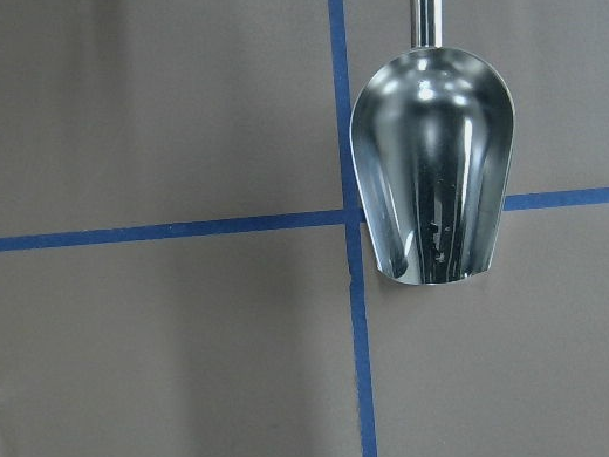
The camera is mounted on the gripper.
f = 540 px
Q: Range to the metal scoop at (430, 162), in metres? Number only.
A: 0.326
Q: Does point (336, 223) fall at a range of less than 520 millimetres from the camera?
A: yes
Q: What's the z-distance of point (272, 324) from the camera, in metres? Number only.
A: 0.370
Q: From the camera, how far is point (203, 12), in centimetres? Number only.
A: 37.6
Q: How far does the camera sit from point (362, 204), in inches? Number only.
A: 14.4
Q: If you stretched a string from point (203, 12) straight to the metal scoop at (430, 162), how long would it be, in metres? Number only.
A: 0.191
